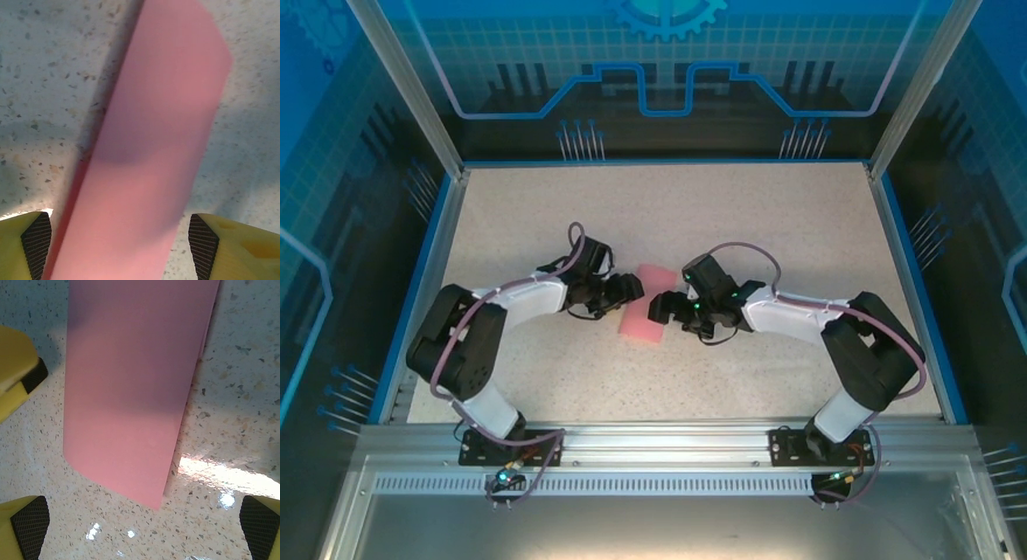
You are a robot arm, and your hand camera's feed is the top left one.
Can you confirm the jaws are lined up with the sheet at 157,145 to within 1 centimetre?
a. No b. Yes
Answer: a
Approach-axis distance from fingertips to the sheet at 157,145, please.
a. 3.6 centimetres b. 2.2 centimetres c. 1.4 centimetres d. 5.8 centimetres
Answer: d
